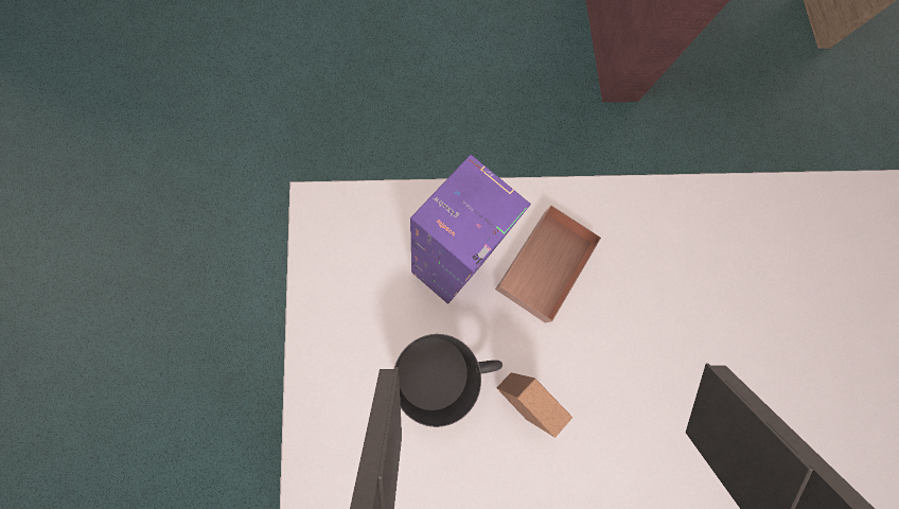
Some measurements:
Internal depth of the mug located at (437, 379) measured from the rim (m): 0.111
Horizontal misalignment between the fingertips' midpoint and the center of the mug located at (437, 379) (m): 0.020
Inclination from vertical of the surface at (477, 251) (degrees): 90
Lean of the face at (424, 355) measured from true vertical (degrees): 90
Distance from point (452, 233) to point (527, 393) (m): 0.213
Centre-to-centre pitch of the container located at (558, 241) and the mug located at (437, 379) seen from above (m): 0.222
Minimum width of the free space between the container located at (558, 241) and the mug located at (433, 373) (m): 0.089
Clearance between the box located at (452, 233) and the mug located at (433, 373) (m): 0.047
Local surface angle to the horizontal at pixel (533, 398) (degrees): 0
